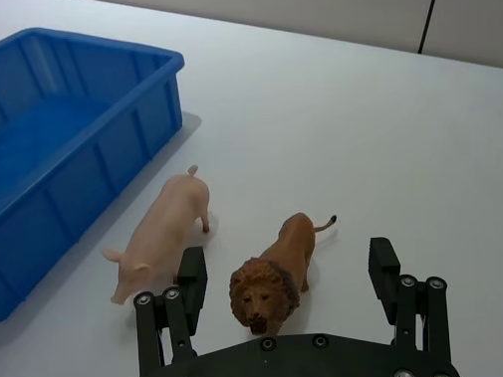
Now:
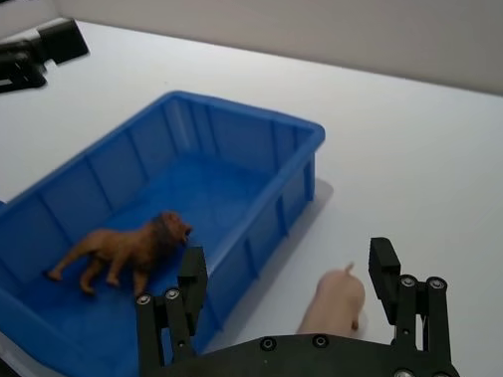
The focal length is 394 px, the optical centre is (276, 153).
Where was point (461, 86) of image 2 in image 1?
[328, 35]
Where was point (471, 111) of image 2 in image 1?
[334, 55]
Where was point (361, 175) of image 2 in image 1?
[228, 108]
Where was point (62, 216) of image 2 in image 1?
out of view
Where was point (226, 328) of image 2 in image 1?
[82, 242]
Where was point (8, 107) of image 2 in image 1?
out of view
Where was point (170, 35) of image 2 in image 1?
out of view
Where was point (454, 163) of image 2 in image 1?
[314, 95]
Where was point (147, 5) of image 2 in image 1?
out of view
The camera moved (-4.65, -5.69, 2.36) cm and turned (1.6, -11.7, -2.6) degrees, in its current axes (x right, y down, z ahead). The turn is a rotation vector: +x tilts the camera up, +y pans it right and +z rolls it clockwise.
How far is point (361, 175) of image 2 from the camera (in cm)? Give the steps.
Same point in image 1: (228, 108)
Lens distortion: small
With the camera's turn undone = (228, 108) rotated by (-1.6, 11.7, 2.6) degrees = (311, 119)
Parallax in y = 119 - 175 = -56 px
Pixels from centre = 119 - 153 = -34 px
Depth = (focal length * move down - pixels from centre * move ahead) / parallax = (394 * (-5.69) - (-34) * 2.36) / (-56) = (-2241.86 - (-80.24)) / (-56) = -2161.62 / (-56) = 38.6 cm
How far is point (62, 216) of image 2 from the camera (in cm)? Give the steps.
Same point in image 1: out of view, so can't triangulate
Estimated depth ≈ 31.9 cm
